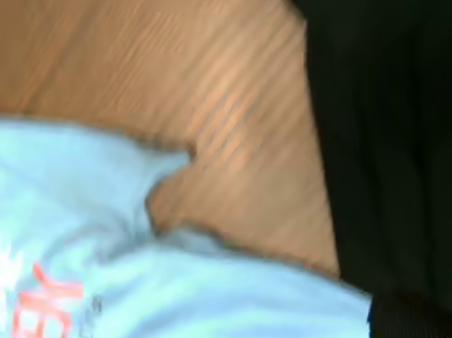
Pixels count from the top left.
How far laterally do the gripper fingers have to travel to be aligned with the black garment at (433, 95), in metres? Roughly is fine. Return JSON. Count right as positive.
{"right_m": 0.15}

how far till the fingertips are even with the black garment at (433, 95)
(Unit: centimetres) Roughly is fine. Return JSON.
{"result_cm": 15}

